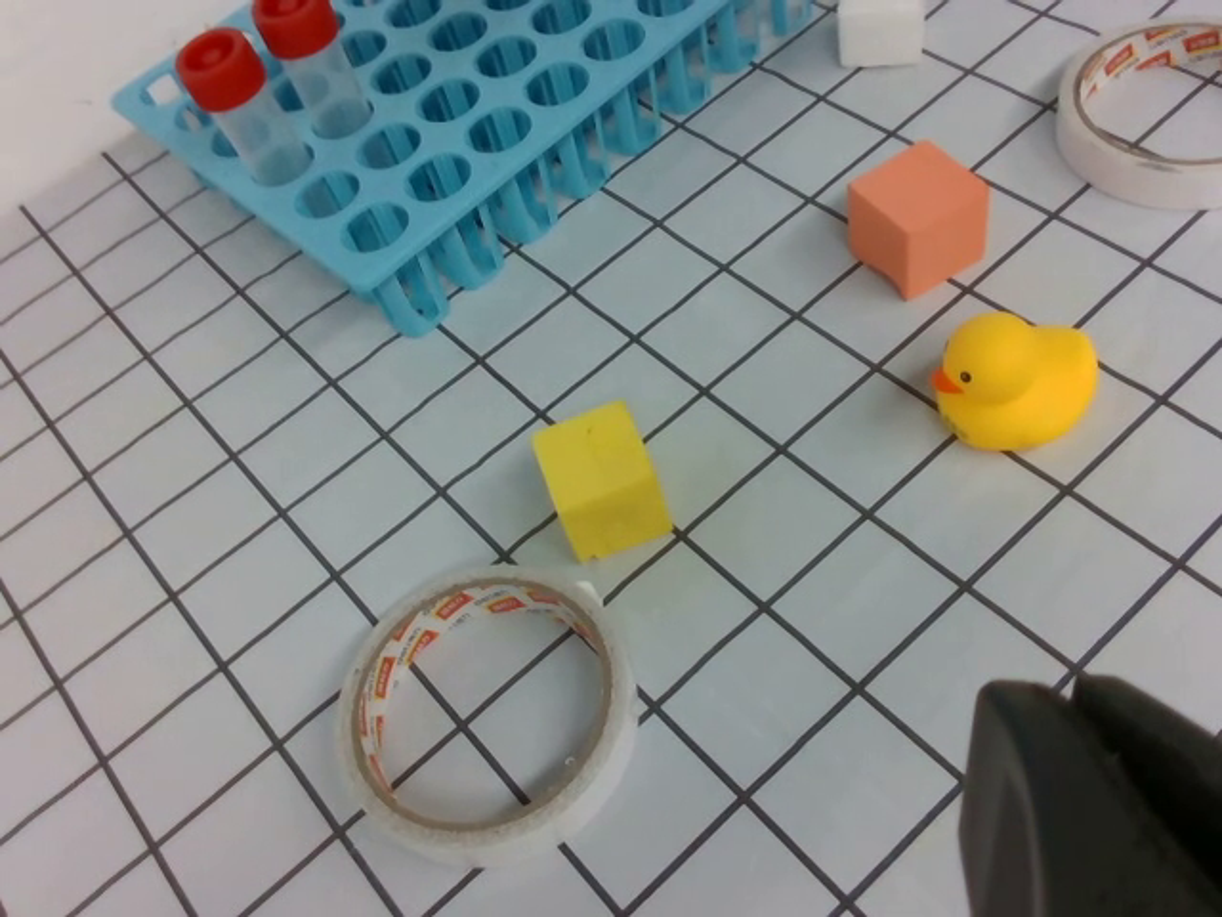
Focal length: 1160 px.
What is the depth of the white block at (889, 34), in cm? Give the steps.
Physical span ≈ 3.6 cm
Edges: (839, 34), (923, 34)
Span in pixels = 923 − 839 = 84 px
Depth = focal length × physical span ÷ span in pixels = 1160 × 3.6 ÷ 84 = 49.7 cm
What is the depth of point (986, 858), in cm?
10.9
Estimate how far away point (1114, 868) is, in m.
0.079
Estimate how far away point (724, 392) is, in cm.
42.8
